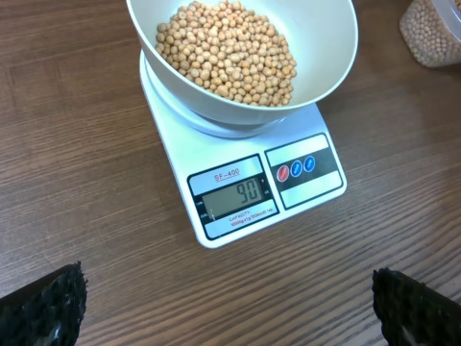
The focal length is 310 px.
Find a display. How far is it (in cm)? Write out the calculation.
Position in the image: (241, 193)
Opposite edges: (206, 208), (259, 188)
Span in pixels = √((259 − 206)² + (208 − 188)²) = 57 px
Physical span ≈ 4.8 cm
Distance = focal length × physical span / span in pixels = 310 × 4.8 / 57 = 26.1 cm
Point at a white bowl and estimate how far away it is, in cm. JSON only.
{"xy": [316, 23], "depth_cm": 26.3}
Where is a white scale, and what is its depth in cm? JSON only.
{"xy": [258, 172], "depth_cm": 26.8}
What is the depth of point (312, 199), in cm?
28.0
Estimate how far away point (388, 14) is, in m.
0.397
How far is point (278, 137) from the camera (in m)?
0.279
